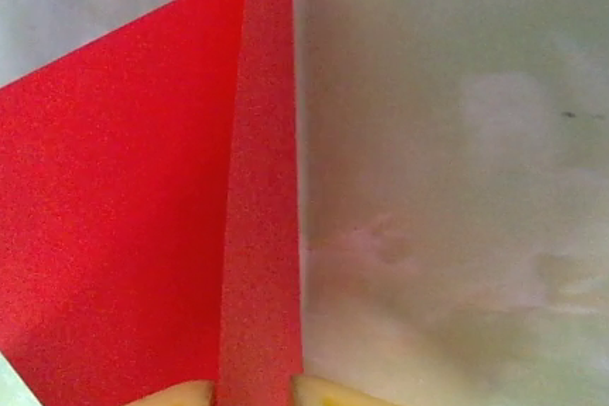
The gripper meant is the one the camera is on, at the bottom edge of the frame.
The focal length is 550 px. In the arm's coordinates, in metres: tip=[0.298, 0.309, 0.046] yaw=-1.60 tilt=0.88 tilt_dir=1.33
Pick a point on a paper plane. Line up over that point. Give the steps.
Paper plane: pixel (98, 215)
Spot straight below the gripper: (368, 337)
Offset right in the image ≈ -0.028 m
Offset up in the image ≈ 0.029 m
Image right, in the arm's axes = (cos(yaw), sin(yaw)) = (cos(-1.60), sin(-1.60)) = (-0.029, -1.000)
Image up, in the arm's axes = (-sin(yaw), cos(yaw)) = (1.000, -0.029)
Move = offset right × image right + offset up × image up = -0.028 × (-0.029, -1.000) + 0.029 × (1.000, -0.029) = (0.030, 0.027) m
Goal = tip + move = (0.298, 0.309) + (0.030, 0.027) = (0.328, 0.336) m
Length of the move = √(0.030² + 0.027²) = 0.040 m
Lined up before the move (within 0.02 m)? 0.040 ≥ 0.02, so no
